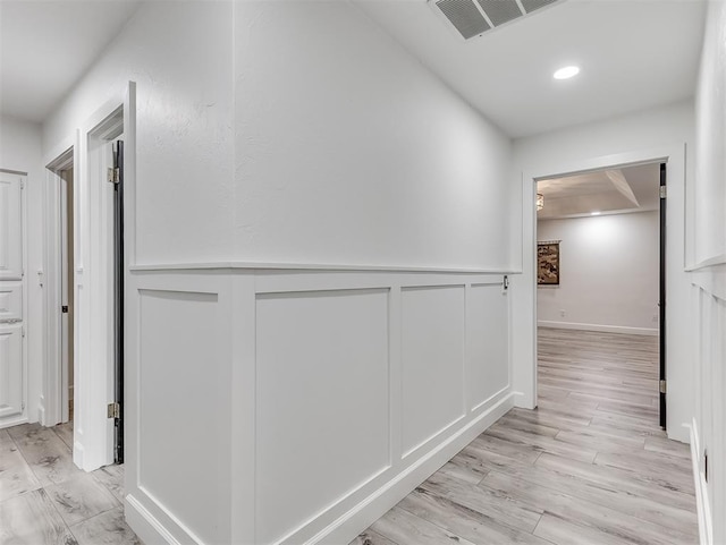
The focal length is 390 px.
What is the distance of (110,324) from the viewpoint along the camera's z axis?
7.49 ft

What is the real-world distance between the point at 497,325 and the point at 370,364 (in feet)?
5.56

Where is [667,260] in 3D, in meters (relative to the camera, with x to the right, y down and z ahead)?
(2.18, -0.09, 2.79)

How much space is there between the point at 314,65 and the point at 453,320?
5.50 feet

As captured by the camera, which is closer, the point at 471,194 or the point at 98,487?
the point at 98,487

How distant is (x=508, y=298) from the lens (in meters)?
3.38

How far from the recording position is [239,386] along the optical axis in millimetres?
1283

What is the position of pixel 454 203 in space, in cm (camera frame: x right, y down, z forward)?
(60, -46, 257)

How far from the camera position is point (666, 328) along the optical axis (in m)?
2.83

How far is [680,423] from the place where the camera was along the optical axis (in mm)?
2699

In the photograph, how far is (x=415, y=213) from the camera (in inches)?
85.9

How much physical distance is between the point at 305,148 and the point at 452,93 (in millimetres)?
1501

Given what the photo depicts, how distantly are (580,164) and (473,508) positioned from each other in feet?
8.69

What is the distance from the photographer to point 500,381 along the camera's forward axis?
3.20m

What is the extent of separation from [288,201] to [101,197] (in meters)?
1.52

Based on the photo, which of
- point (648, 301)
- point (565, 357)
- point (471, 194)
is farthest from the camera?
point (648, 301)

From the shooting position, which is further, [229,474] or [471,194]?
[471,194]

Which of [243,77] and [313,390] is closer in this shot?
[243,77]

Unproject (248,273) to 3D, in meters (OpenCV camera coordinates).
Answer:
(-0.38, 0.00, 1.29)

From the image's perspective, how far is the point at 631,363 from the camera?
5062mm

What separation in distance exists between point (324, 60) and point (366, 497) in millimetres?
1936

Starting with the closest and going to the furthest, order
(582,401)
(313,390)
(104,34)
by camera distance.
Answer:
(313,390) < (104,34) < (582,401)

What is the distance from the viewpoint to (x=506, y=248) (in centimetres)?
332
